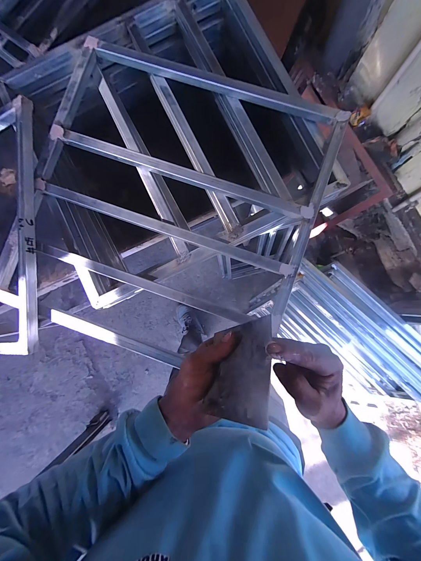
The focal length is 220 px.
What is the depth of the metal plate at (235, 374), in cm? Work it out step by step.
Edge pixels: (269, 314), (261, 429)
Physical span ≈ 13.7 cm
Span in the image = √((269 − 261)² + (429 − 314)²) = 115 px
Depth = focal length × physical span ÷ span in the image = 220 × 13.7 ÷ 115 = 26.2 cm
